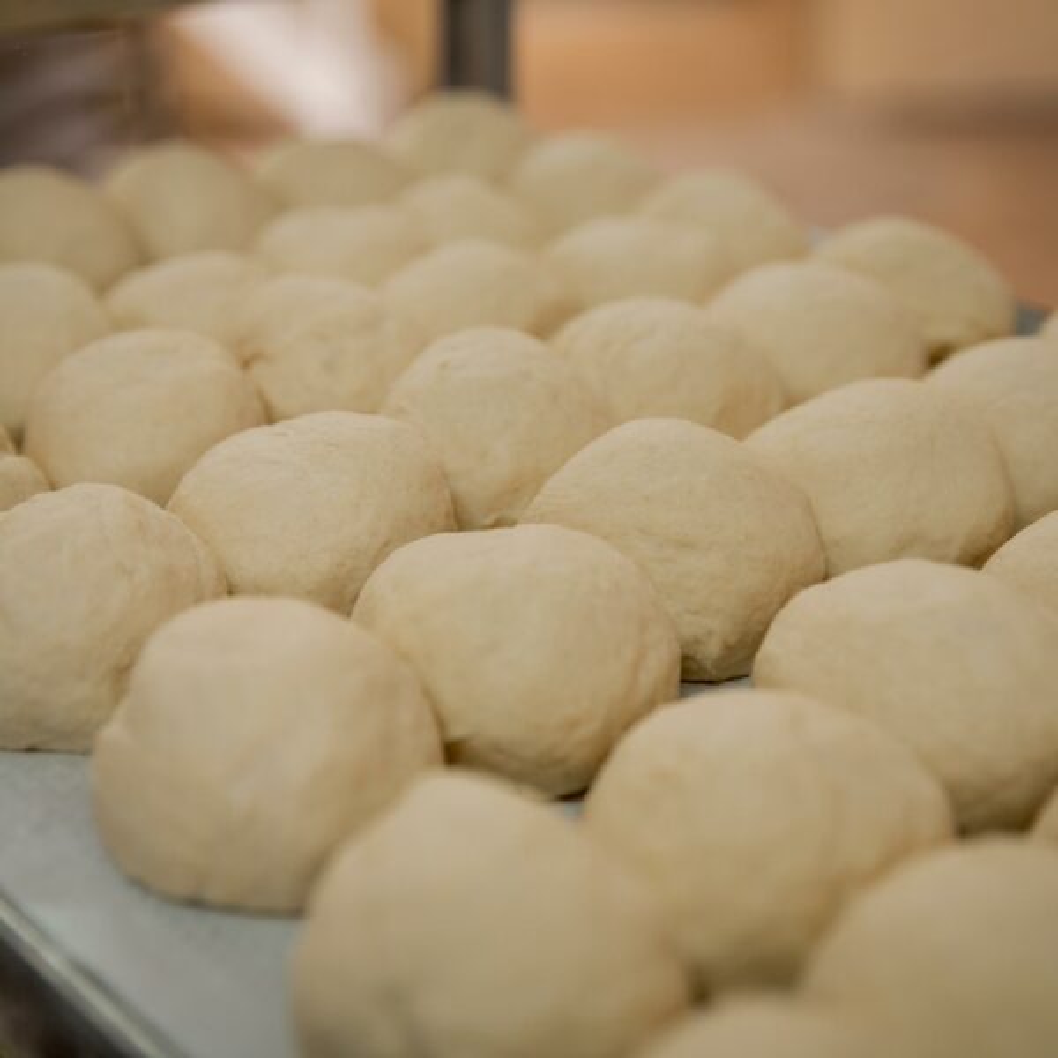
How far is the dough ball near (759, 822) from me, looking through this camera? Answer in mm. A rough figure will do. Leave out the unit.
511
How much jaw opening does the dough ball near (759, 822) require? Answer in mm. A rough figure will do. Leave out the unit.
83
